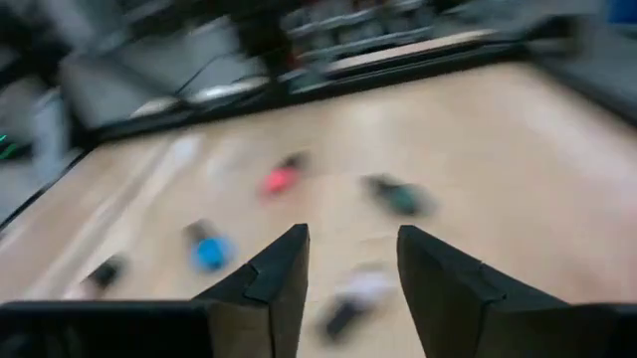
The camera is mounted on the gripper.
How much farther off is the surface at x=417, y=67 than the surface at x=473, y=182? Measure in metres. Digits only.
0.222

hey which is further back, the surface at x=168, y=332 or the surface at x=620, y=300
surface at x=620, y=300

Has the surface at x=32, y=104 got more than 0.4 m of space between it and the camera? Yes or no?
yes

